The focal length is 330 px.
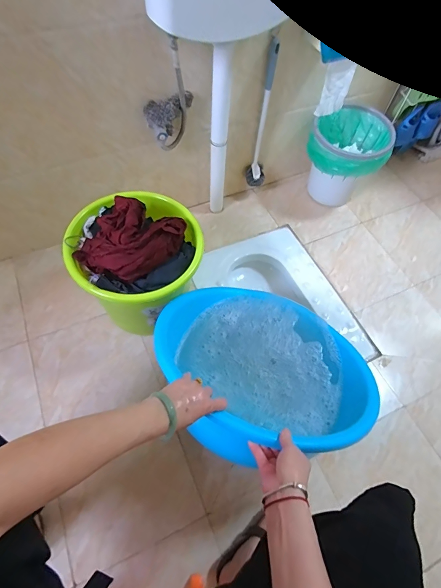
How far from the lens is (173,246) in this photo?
764 millimetres

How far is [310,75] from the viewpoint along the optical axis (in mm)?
990

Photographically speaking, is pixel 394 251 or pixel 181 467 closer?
pixel 181 467

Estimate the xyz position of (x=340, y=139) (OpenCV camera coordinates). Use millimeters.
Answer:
(437, -566, 1202)

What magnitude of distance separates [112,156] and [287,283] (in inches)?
26.48

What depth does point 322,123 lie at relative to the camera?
1.157 meters

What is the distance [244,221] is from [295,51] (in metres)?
0.520

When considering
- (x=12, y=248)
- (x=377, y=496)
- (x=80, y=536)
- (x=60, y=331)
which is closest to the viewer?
(x=377, y=496)

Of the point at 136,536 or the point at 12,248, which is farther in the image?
the point at 12,248

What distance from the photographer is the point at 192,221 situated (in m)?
0.813

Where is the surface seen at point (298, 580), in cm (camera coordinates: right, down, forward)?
(8.1, 29.8, 34.1)

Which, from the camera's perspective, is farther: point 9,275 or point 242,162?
point 242,162

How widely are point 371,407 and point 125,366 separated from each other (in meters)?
0.632

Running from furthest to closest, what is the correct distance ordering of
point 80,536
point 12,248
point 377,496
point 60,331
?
point 12,248 > point 60,331 > point 80,536 > point 377,496

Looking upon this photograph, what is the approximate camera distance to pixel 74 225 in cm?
79.0

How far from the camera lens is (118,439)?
0.383 metres

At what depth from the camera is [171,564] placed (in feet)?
2.343

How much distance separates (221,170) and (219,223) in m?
0.188

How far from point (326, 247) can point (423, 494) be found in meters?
0.767

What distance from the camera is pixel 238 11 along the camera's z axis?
693 mm

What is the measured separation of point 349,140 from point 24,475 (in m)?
1.326

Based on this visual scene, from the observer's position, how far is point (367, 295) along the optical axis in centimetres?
108.8

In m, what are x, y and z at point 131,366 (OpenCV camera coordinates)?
(-0.252, 0.205, 0.926)
